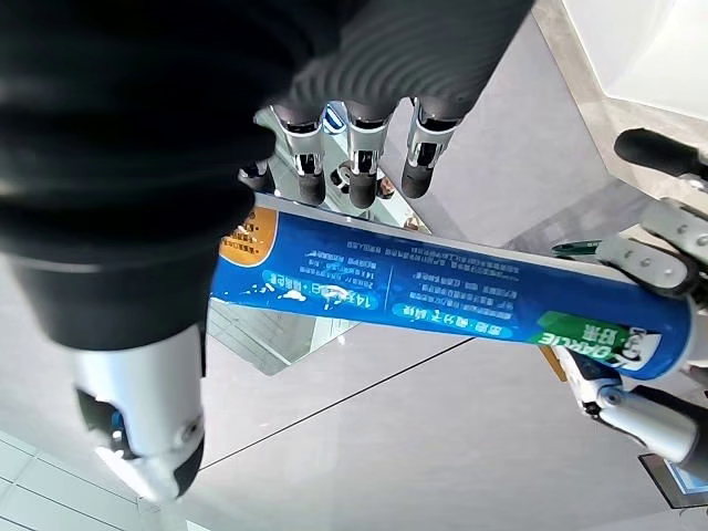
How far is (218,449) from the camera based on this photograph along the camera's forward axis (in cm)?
108.7

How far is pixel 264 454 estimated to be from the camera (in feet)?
3.507

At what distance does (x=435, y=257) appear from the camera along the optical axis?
13.7cm

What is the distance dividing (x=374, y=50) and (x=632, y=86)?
1.588 feet

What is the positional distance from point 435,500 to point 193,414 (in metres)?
1.354

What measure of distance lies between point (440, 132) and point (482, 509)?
1.418m

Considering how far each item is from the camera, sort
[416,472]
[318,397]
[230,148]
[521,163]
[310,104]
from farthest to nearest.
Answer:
[416,472]
[318,397]
[521,163]
[310,104]
[230,148]

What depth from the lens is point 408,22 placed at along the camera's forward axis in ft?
0.207

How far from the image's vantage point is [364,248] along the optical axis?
0.134 metres

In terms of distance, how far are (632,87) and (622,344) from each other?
15.93 inches

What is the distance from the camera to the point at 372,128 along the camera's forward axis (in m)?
0.156

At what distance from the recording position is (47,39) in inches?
1.49

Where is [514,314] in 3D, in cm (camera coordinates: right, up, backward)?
(7.0, -1.3, -13.9)

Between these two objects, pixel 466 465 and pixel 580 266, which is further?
pixel 466 465

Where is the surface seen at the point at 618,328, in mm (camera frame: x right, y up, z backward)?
(113, -19, -141)

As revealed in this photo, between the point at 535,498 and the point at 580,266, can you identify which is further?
the point at 535,498

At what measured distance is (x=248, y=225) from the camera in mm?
127

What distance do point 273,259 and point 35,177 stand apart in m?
0.090

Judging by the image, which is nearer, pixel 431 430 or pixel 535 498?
pixel 431 430

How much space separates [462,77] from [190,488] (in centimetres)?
148.3

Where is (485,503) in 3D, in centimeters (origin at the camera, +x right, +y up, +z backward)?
(49.2, -74.8, -117.5)

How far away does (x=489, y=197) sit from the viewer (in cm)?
65.1

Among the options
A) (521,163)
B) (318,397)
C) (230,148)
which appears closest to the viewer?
(230,148)
